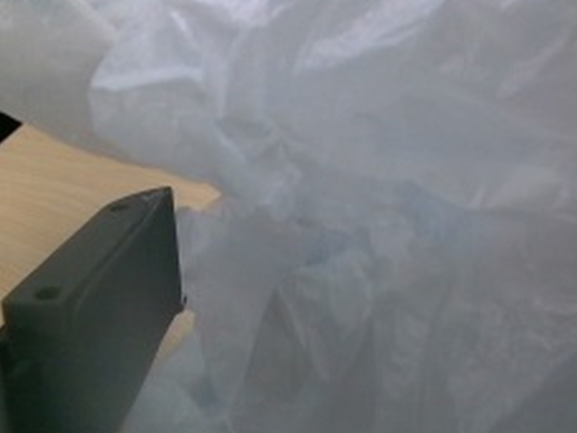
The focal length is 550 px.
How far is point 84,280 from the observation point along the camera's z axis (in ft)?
0.25

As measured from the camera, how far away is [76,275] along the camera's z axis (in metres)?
0.08

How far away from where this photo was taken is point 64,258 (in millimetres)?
81

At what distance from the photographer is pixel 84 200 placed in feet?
1.49

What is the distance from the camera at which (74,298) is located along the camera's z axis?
7.2cm

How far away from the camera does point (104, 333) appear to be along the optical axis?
8.0 cm

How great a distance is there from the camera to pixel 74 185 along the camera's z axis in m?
0.48
